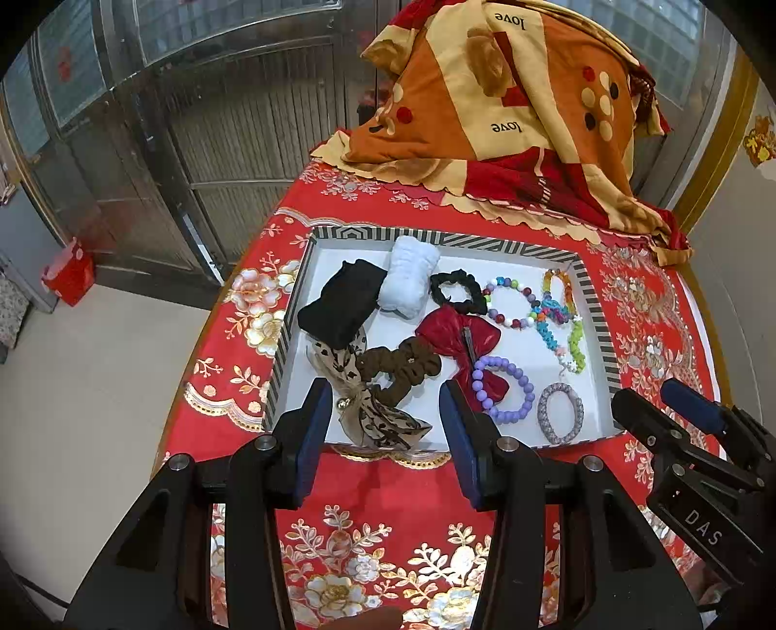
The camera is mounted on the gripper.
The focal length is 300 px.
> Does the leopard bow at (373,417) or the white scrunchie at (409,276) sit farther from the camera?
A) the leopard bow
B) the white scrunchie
B
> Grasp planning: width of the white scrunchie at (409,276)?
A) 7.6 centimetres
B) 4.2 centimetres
B
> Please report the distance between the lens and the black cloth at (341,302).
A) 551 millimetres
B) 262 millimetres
B
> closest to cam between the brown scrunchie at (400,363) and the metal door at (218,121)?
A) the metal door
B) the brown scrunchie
B
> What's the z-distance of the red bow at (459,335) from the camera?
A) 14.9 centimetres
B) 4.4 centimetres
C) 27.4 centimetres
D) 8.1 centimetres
C
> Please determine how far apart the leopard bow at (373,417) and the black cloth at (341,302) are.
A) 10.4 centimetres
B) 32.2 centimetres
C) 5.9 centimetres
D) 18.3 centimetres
A
